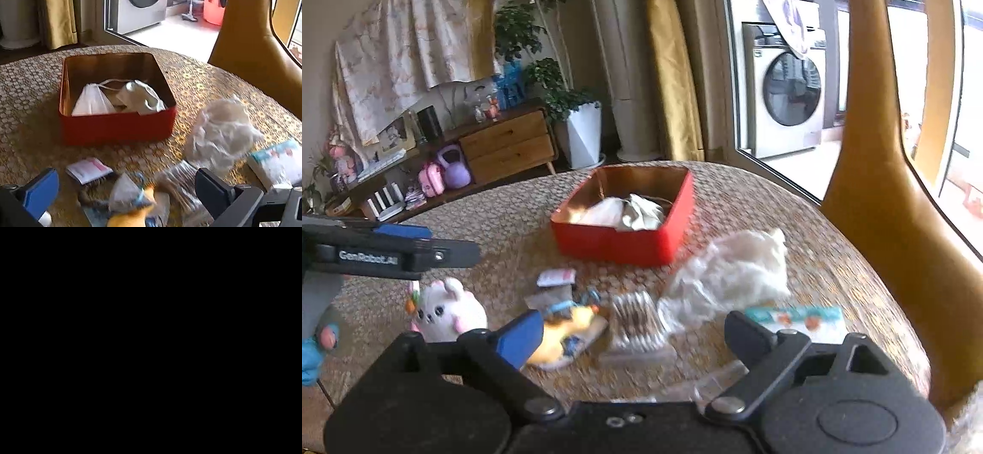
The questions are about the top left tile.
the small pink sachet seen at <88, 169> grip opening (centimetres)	4.8
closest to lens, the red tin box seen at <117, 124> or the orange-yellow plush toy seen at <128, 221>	orange-yellow plush toy
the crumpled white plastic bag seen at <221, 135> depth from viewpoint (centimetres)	39.8
